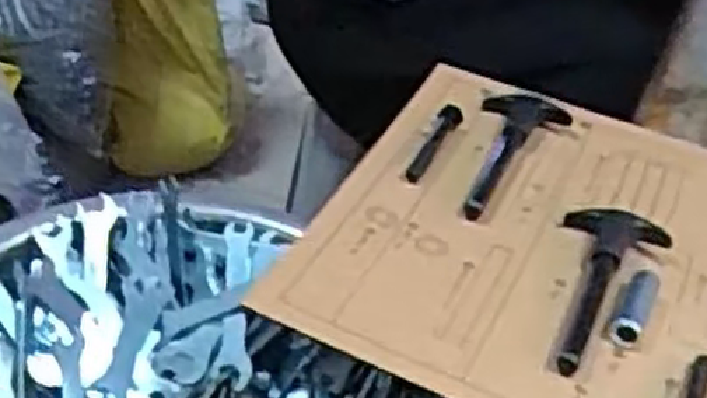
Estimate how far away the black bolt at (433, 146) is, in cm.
68.5
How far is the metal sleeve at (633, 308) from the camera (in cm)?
56.6
